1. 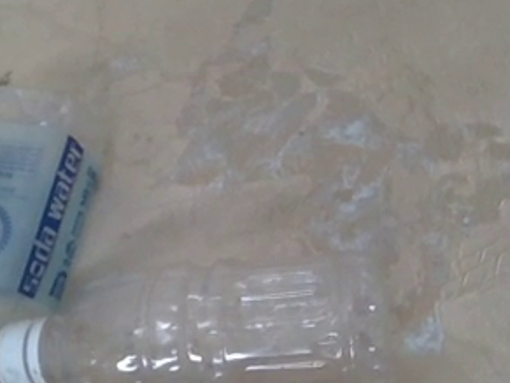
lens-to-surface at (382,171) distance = 0.327 meters.
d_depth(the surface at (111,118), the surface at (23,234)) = 0.074 meters.
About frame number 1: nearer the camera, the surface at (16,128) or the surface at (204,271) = The surface at (204,271).
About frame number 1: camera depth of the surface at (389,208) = 0.319 meters.
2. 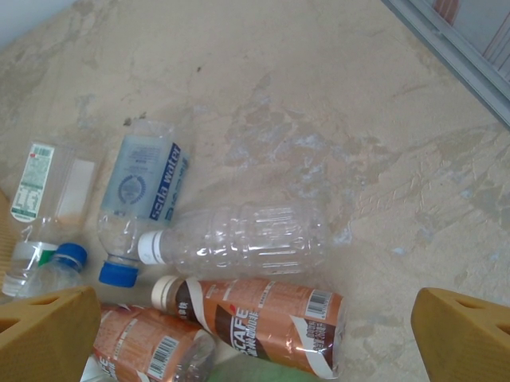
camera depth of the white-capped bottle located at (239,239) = 0.242 meters.
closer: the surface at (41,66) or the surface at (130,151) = The surface at (130,151).
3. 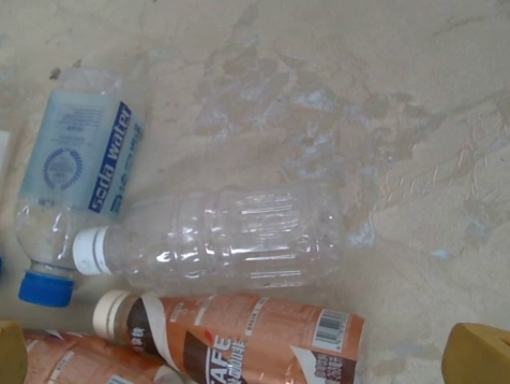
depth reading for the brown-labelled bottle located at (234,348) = 0.213 meters.
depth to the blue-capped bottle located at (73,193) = 0.261 meters.
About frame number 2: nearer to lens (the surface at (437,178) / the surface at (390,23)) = The surface at (437,178).
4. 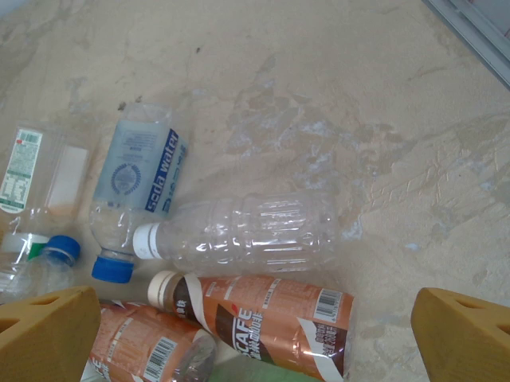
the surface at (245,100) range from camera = 0.324 meters.
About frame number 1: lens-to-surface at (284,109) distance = 0.350 meters.
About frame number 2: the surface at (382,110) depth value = 0.309 meters.
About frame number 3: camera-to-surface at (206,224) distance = 0.231 meters.
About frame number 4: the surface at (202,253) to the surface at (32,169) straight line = 0.184 meters.
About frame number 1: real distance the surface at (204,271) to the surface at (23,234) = 0.087 meters.
